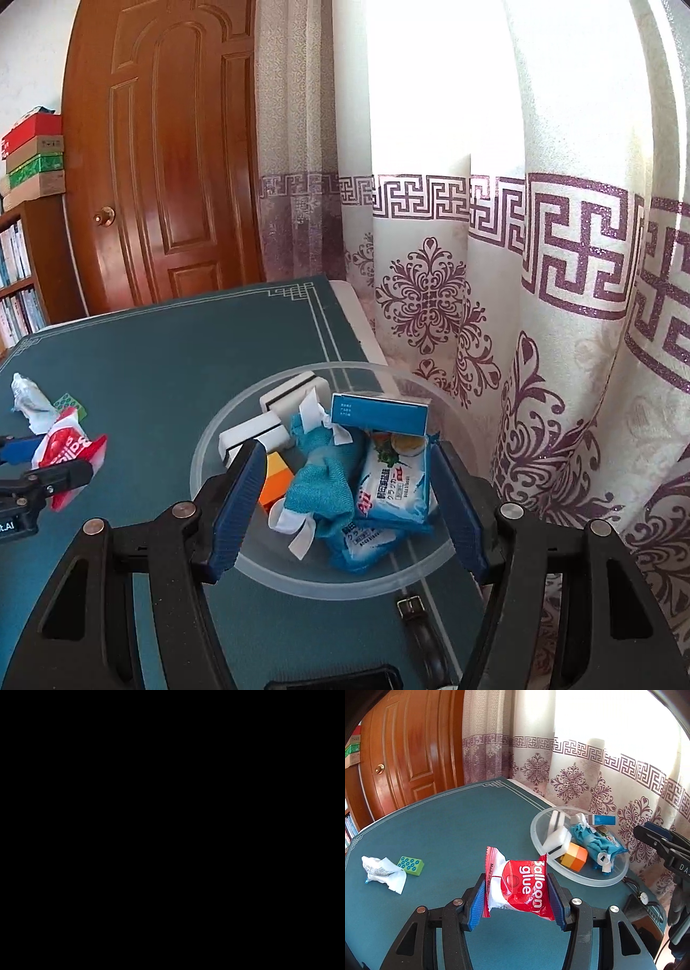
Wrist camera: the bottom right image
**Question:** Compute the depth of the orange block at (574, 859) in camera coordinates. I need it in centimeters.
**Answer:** Looks like 21.2 cm.

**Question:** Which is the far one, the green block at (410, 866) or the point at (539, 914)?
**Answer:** The green block at (410, 866) is more distant.

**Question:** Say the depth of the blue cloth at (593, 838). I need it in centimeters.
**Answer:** Around 21.9 cm.

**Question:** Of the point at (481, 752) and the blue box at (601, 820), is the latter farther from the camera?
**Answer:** No

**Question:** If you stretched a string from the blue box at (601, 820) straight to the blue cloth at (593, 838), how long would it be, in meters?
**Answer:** It's about 0.041 m.

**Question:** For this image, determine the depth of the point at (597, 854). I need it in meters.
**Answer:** About 0.199 m from the camera.

